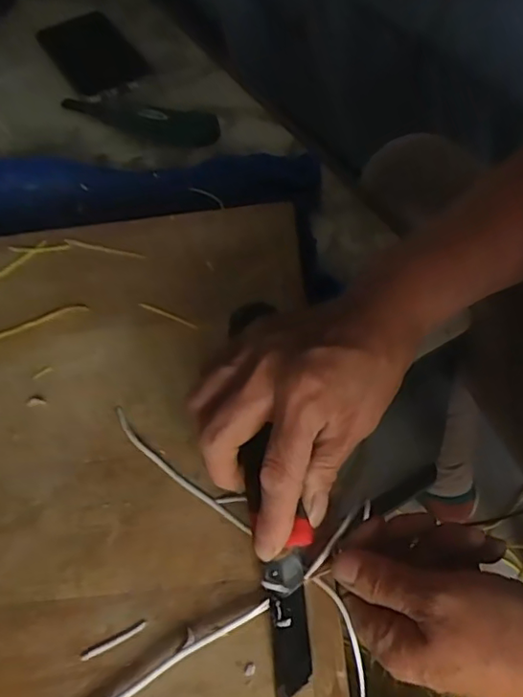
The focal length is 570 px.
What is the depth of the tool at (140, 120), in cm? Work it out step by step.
Edges: (61, 105), (220, 130)
Real size parallel to the image plane ≈ 14.9 cm
Size in the image = sqrt((220 - 61)^2 + (130 - 105)^2) = 161 px
Distance from the camera = focal length * real size / size in the image = 570 * 14.9 / 161 = 52.8 cm
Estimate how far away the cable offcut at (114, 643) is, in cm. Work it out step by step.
Edges: (79, 658), (148, 623)
Real size parallel to the image plane ≈ 3.6 cm
Size in the image = sqrt((148 - 79)^2 + (658 - 623)^2) = 77 px
Distance from the camera = focal length * real size / size in the image = 570 * 3.6 / 77 = 26.6 cm
